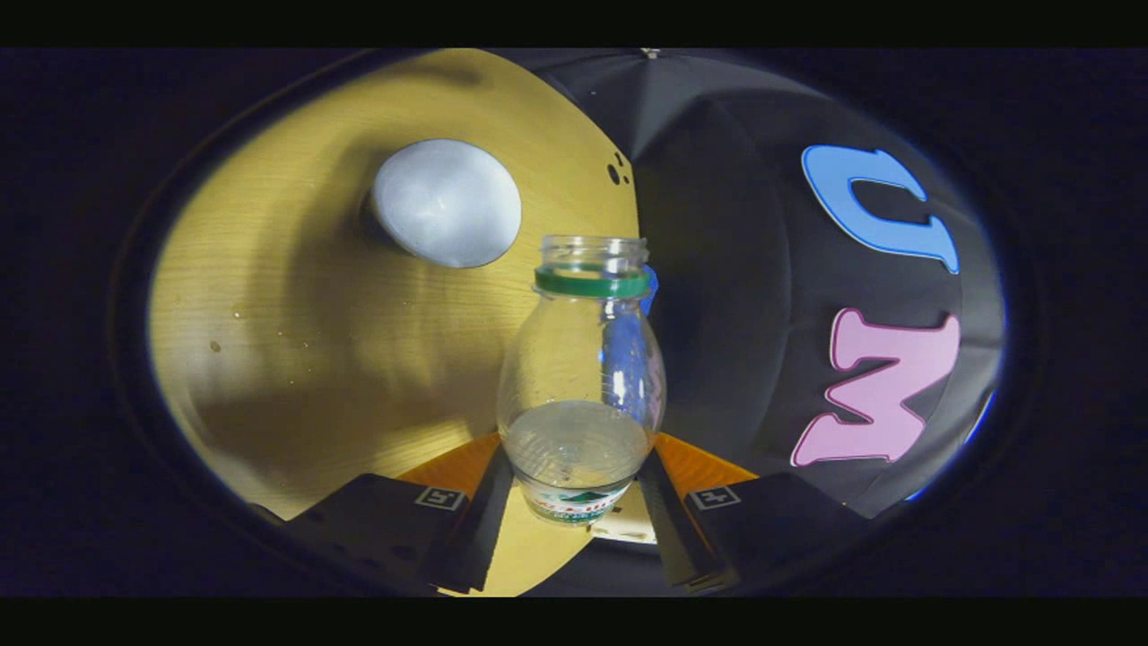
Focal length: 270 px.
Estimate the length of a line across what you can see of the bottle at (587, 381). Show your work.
Physical size ≈ 6.2 cm
Edge pixels: (501, 377), (665, 385)
Size in the image = √((665 − 501)² + (385 − 377)²) = 164 px
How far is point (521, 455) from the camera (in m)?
0.10
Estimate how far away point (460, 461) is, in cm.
10.3
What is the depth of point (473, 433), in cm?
17.3
